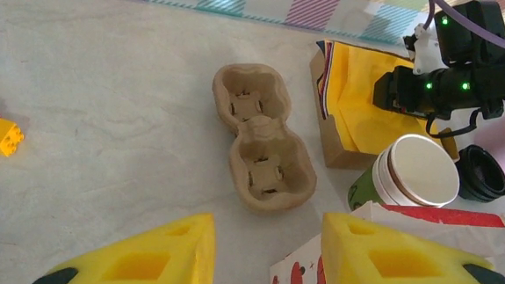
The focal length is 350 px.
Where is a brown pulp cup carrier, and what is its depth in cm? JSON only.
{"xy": [273, 175], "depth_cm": 47.4}
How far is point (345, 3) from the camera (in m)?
0.670
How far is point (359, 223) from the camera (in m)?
0.082
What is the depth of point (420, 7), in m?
0.690
